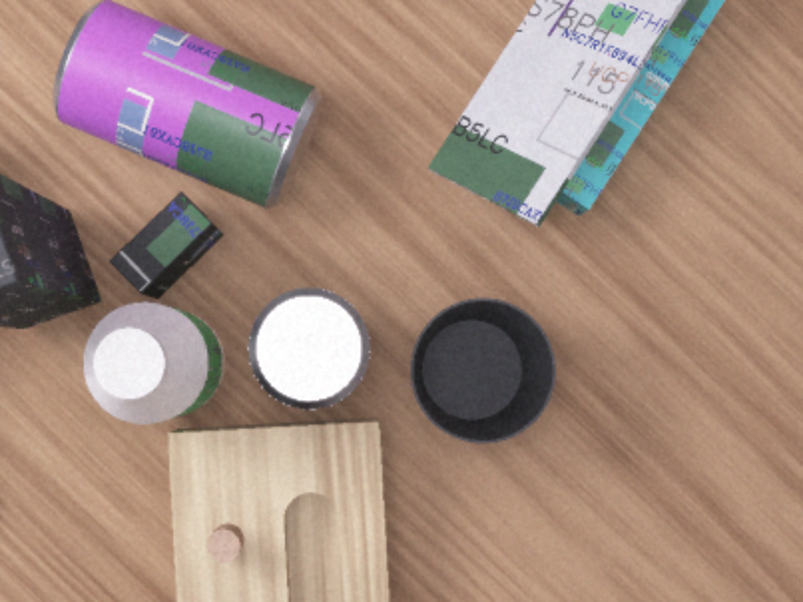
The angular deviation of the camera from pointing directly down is 3 deg.
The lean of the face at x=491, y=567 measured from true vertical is 90 deg.
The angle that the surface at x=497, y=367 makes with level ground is 0 deg.
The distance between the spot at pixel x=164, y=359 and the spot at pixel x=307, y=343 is 62 mm.
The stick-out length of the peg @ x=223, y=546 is 25 mm.
